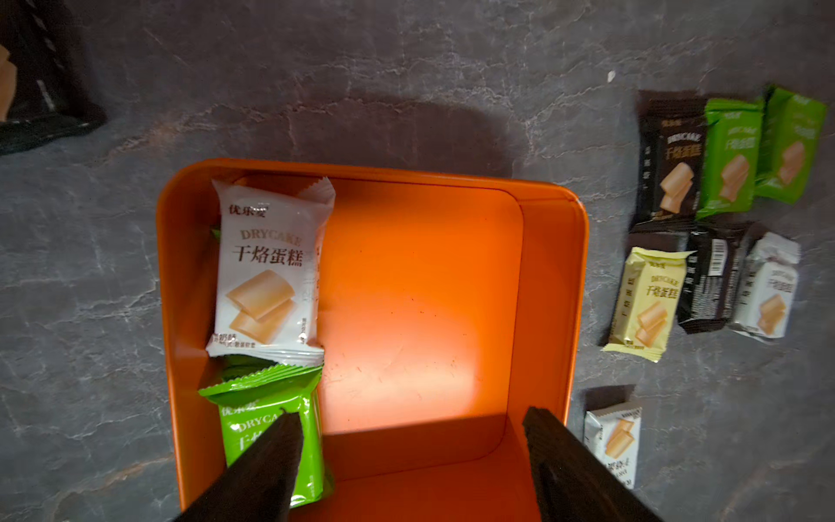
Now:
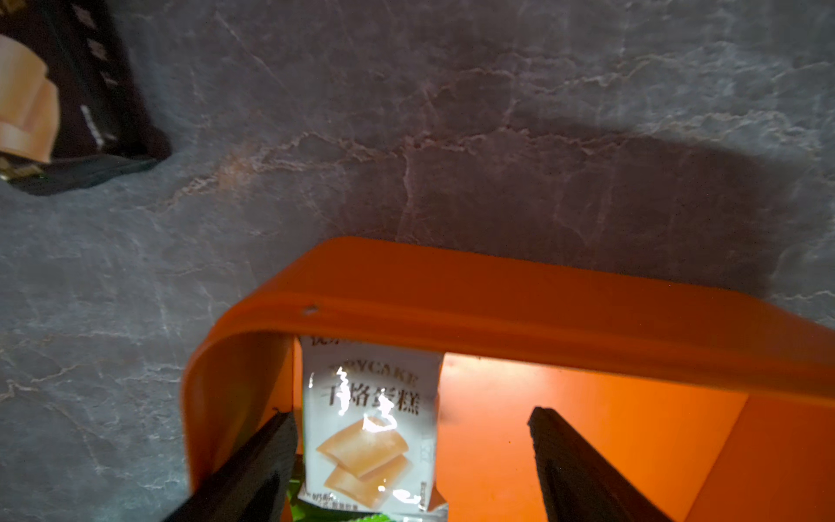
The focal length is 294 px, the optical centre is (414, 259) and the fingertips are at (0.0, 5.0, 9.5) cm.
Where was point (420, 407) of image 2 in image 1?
[303, 260]
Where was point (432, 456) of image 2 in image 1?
[311, 300]
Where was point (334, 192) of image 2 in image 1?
[240, 144]
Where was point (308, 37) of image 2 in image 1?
[213, 44]
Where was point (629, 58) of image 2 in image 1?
[408, 59]
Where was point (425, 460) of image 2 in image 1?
[306, 301]
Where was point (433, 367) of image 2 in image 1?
[313, 229]
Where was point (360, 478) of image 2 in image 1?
[258, 320]
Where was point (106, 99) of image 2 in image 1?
[56, 78]
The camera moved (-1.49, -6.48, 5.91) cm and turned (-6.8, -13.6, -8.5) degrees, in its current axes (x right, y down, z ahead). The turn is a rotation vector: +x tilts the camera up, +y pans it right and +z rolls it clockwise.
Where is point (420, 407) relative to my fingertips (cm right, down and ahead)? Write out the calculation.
In image 1: (303, 260)
Lens distortion: small
With the camera's turn undone = (303, 260) rotated by (6.8, 13.6, 8.5) degrees = (380, 215)
Disparity in y = 215 - 407 = -192 px
Pixels from centre = 215 - 259 = -44 px
Depth = (focal length * move down - pixels from centre * move ahead) / disparity = (294 * (-6.48) - (-44) * 5.91) / (-192) = (-1905.12 - (-260.04)) / (-192) = -1645.08 / (-192) = 8.6 cm
Right of the camera ≈ 0.2 cm
Down from the camera ≈ 4.1 cm
Offset = (right, down, depth) - fingertips = (0.2, 4.1, 8.6) - (0.0, 5.0, 9.5) = (0.2, -0.9, -0.9) cm
Between the fingers? maybe
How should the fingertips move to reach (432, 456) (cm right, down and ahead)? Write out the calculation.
In image 1: (311, 300)
Lens distortion: small
With the camera's turn undone = (311, 300) rotated by (6.8, 13.6, 8.5) degrees = (383, 254)
Disparity in y = 254 - 456 = -202 px
Pixels from centre = 254 - 259 = -5 px
Depth = (focal length * move down - pixels from centre * move ahead) / disparity = (294 * (-6.48) - (-5) * 5.91) / (-202) = (-1905.12 - (-29.55)) / (-202) = -1875.57 / (-202) = 9.3 cm
Right of the camera ≈ 0.6 cm
Down from the camera ≈ 5.9 cm
Offset = (right, down, depth) - fingertips = (0.6, 5.9, 9.3) - (0.0, 5.0, 9.5) = (0.6, 0.9, -0.2) cm
Between the fingers? yes
